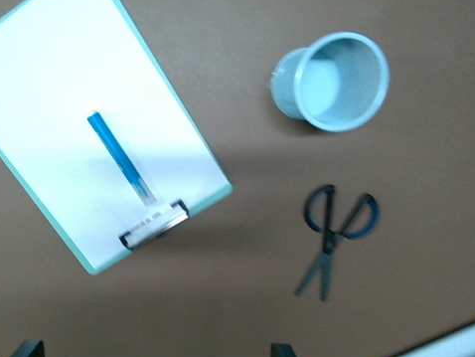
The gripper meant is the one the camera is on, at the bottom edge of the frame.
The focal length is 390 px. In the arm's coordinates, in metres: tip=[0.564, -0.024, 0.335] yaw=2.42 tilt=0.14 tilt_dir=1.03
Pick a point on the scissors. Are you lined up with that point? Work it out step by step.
Scissors: pixel (333, 237)
Spot straight below the gripper: (168, 195)
Error right in the image: about 0.217 m
Error up in the image: about -0.060 m
Image right, in the arm's axes = (cos(yaw), sin(yaw)) = (cos(2.42), sin(2.42)) = (-0.751, 0.661)
Image up, in the arm's axes = (-sin(yaw), cos(yaw)) = (-0.661, -0.751)
Move = error right * image right + error up * image up = 0.217 * (-0.751, 0.661) + (-0.060) * (-0.661, -0.751) = (-0.123, 0.188) m
New position = tip + move = (0.564, -0.024) + (-0.123, 0.188) = (0.441, 0.164) m
Distance to move = sqrt((-0.123)^2 + 0.188^2) = 0.225 m
Lined up (within 0.02 m)? 0.225 >= 0.02, so no
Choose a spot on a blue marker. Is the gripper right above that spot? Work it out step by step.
Blue marker: pixel (96, 121)
Spot straight below the gripper: (168, 195)
Error right in the image: about -0.081 m
Error up in the image: about 0.092 m
Image right, in the arm's axes = (cos(yaw), sin(yaw)) = (cos(2.42), sin(2.42)) = (-0.751, 0.661)
Image up, in the arm's axes = (-sin(yaw), cos(yaw)) = (-0.661, -0.751)
Move = error right * image right + error up * image up = -0.081 * (-0.751, 0.661) + 0.092 * (-0.661, -0.751) = (0.000, -0.123) m
New position = tip + move = (0.564, -0.024) + (0.000, -0.123) = (0.564, -0.147) m
Distance to move = sqrt(0.000^2 + (-0.123)^2) = 0.123 m
Lined up (within 0.02 m)? 0.123 >= 0.02, so no
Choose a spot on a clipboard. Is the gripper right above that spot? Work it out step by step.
Clipboard: pixel (66, 57)
Spot straight below the gripper: (168, 195)
Error right in the image: about -0.115 m
Error up in the image: about 0.165 m
Image right, in the arm's axes = (cos(yaw), sin(yaw)) = (cos(2.42), sin(2.42)) = (-0.751, 0.661)
Image up, in the arm's axes = (-sin(yaw), cos(yaw)) = (-0.661, -0.751)
Move = error right * image right + error up * image up = -0.115 * (-0.751, 0.661) + 0.165 * (-0.661, -0.751) = (-0.023, -0.200) m
New position = tip + move = (0.564, -0.024) + (-0.023, -0.200) = (0.541, -0.224) m
Distance to move = sqrt((-0.023)^2 + (-0.200)^2) = 0.201 m
Lined up (within 0.02 m)? 0.201 >= 0.02, so no
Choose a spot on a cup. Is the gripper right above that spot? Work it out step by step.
Cup: pixel (330, 83)
Spot straight below the gripper: (168, 195)
Error right in the image: about 0.192 m
Error up in the image: about 0.134 m
Image right, in the arm's axes = (cos(yaw), sin(yaw)) = (cos(2.42), sin(2.42)) = (-0.751, 0.661)
Image up, in the arm's axes = (-sin(yaw), cos(yaw)) = (-0.661, -0.751)
Move = error right * image right + error up * image up = 0.192 * (-0.751, 0.661) + 0.134 * (-0.661, -0.751) = (-0.233, 0.026) m
New position = tip + move = (0.564, -0.024) + (-0.233, 0.026) = (0.331, 0.002) m
Distance to move = sqrt((-0.233)^2 + 0.026^2) = 0.234 m
Lined up (within 0.02 m)? 0.234 >= 0.02, so no
